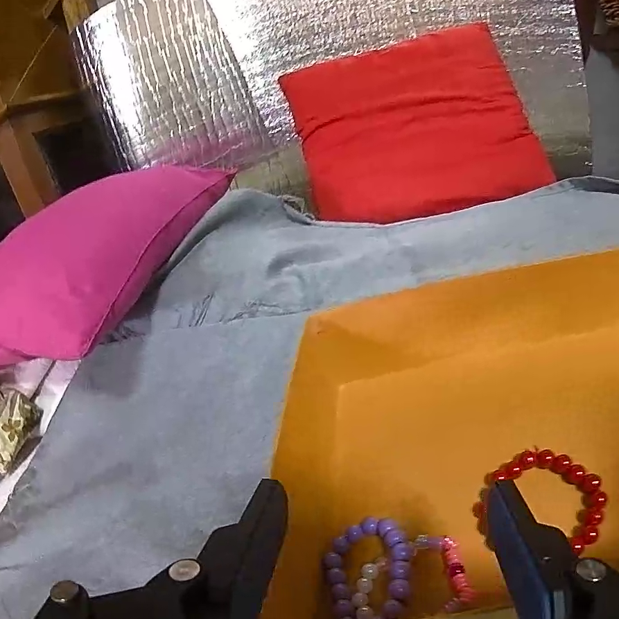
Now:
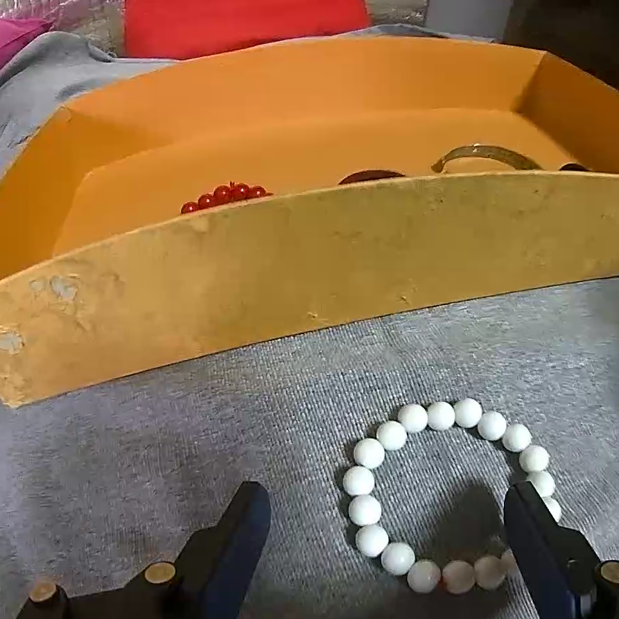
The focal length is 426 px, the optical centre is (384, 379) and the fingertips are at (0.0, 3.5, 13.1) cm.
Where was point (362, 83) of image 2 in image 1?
[604, 296]
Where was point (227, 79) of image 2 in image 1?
[479, 298]
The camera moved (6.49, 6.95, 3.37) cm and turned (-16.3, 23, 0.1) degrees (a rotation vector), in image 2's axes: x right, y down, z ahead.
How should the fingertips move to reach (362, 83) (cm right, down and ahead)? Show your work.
Match in image 1: (604, 296)
Lens distortion: too large to triangulate
Estimated depth ≈ 24.5 cm
Right of the camera ≈ -1.5 cm
Down from the camera ≈ -20.6 cm
Offset = (right, down, depth) - fingertips = (-1.5, -20.6, 24.5) - (0.0, 3.5, 13.1) = (-1.5, -24.1, 11.4) cm
Between the fingers? no
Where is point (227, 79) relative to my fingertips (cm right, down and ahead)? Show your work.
Match in image 1: (479, 298)
Lens distortion: too large to triangulate
Estimated depth ≈ 21.2 cm
Right of the camera ≈ -10.1 cm
Down from the camera ≈ -19.5 cm
Offset = (right, down, depth) - fingertips = (-10.1, -19.5, 21.2) - (0.0, 3.5, 13.1) = (-10.1, -23.0, 8.1) cm
Between the fingers? no
